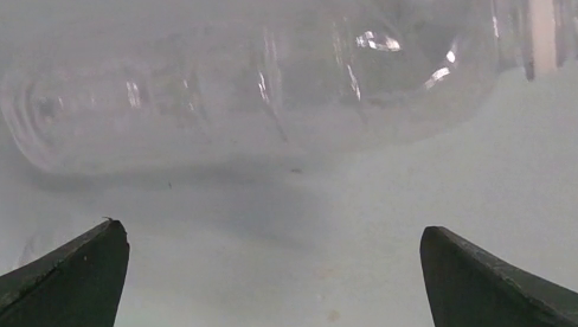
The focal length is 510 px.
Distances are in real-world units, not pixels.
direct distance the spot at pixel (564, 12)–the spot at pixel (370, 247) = 5 inches.
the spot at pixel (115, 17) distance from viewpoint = 9 inches.
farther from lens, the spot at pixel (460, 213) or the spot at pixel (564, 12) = The spot at pixel (460, 213).
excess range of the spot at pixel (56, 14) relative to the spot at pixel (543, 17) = 5 inches.
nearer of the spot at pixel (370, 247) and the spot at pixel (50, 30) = The spot at pixel (370, 247).
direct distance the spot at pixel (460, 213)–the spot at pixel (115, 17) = 7 inches.
